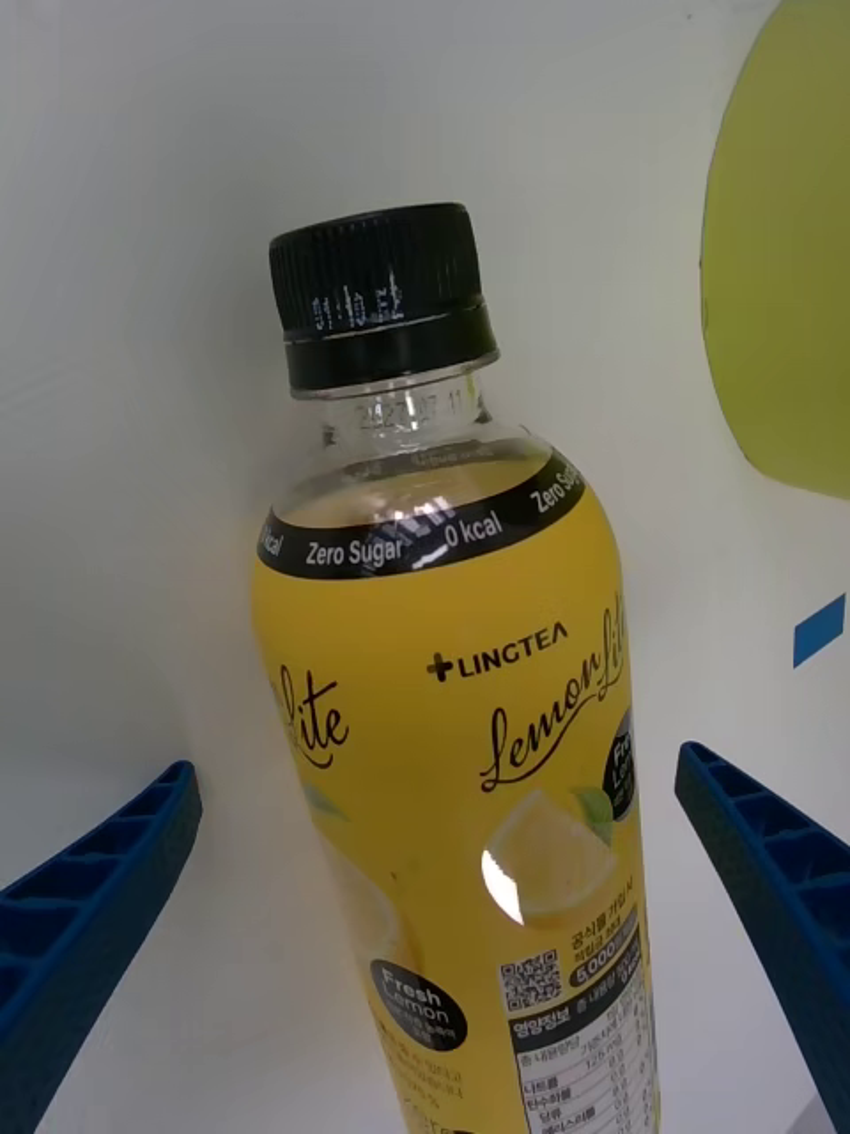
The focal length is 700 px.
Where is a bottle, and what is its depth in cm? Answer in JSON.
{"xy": [443, 644], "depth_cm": 9.2}
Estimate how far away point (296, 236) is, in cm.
9.3
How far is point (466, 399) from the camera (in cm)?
10.3
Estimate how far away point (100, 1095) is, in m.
0.145
